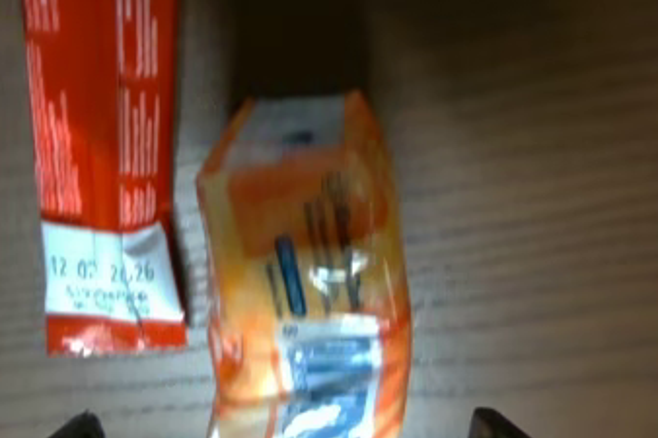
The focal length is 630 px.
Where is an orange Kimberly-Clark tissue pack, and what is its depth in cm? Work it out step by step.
Location: (310, 316)
Edges: (211, 321), (410, 318)
Span in pixels = sqrt((410 - 211)**2 + (321 - 318)**2) = 199 px
Physical span ~ 3.2 cm
Distance from the camera = focal length * physical span / span in pixels = 630 * 3.2 / 199 = 10.1 cm
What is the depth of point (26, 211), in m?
0.147
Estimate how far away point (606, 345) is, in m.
0.156
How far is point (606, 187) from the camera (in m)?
0.141
